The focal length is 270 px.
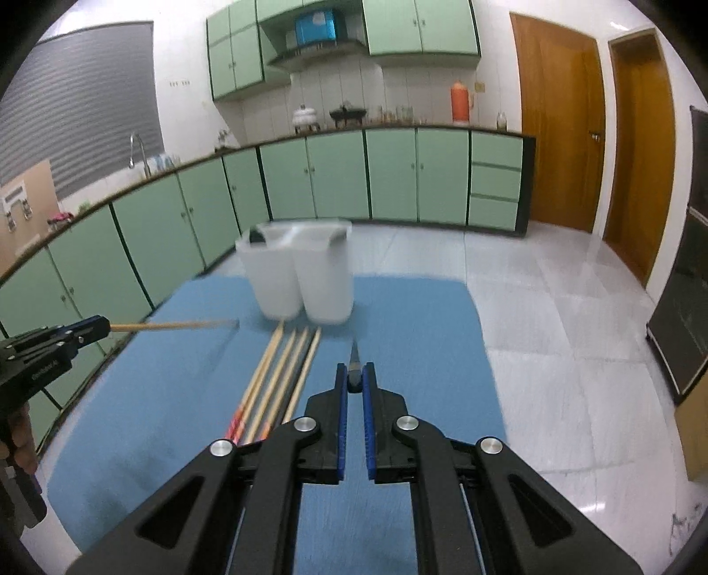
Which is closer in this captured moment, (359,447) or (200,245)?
(359,447)

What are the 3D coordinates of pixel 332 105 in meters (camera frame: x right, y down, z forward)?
(-0.194, -1.792, 2.013)

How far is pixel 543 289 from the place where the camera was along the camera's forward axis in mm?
1211

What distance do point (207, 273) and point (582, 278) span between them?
2.49m

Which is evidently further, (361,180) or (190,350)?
(361,180)

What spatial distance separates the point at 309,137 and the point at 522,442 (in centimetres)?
220.5

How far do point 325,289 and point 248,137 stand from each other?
2.95 meters

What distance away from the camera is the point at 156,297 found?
1314mm

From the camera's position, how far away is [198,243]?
5.129 feet

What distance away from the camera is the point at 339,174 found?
6.240ft

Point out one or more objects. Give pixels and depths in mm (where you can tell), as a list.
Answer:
- light tiled floor (552, 332): 960 mm
- white two-compartment holder (303, 270): 330 mm
- dark chopstick (355, 361)

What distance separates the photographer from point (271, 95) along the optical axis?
2066 mm

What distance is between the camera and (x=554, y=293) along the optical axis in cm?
117.3

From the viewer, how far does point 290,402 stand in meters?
0.28

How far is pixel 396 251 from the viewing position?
1665mm

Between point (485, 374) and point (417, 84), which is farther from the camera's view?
point (417, 84)

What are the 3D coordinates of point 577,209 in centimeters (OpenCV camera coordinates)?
(210.0, -85.9, 180.1)

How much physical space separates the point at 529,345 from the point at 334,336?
3.097 feet
